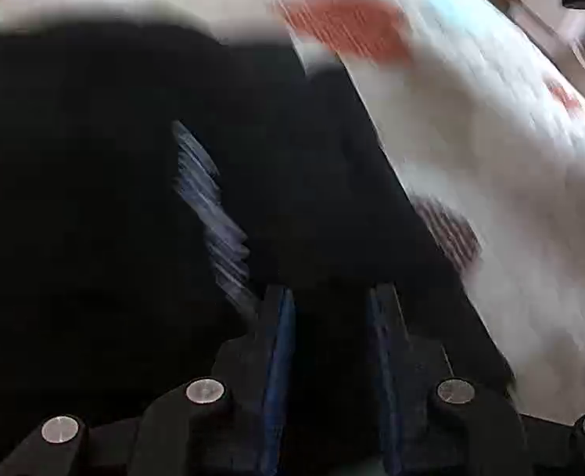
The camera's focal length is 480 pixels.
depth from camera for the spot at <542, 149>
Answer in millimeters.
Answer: Around 248 millimeters.
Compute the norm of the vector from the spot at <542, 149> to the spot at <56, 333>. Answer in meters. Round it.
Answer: Around 0.26 meters.
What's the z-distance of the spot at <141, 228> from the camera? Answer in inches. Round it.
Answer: Around 6 inches.
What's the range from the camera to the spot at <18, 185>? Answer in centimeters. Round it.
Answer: Around 15 centimeters.
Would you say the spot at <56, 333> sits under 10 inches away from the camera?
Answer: Yes.
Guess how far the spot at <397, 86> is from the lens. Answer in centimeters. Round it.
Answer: Around 26 centimeters.
